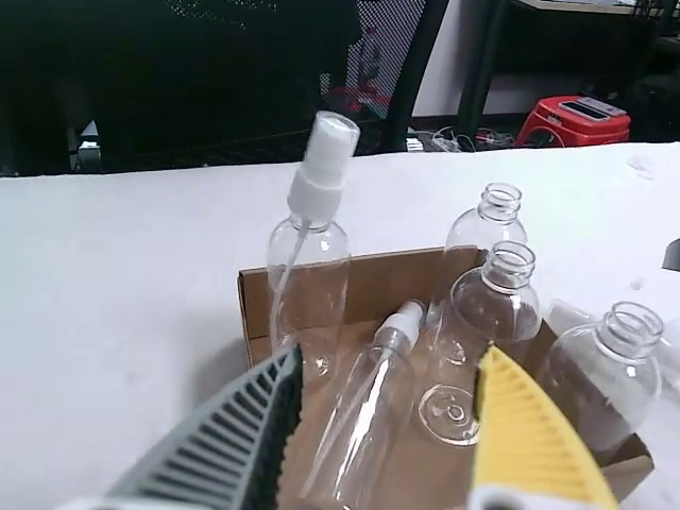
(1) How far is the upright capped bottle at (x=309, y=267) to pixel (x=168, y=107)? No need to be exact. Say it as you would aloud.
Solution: Forty-five centimetres.
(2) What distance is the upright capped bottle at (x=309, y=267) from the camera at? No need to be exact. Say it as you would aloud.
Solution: Twenty centimetres.
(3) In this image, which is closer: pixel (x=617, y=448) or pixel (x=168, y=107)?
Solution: Pixel (x=617, y=448).
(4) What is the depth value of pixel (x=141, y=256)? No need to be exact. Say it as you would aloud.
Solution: Thirty-four centimetres.
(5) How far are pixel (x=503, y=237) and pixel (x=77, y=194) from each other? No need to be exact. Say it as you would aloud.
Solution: Thirty-three centimetres.
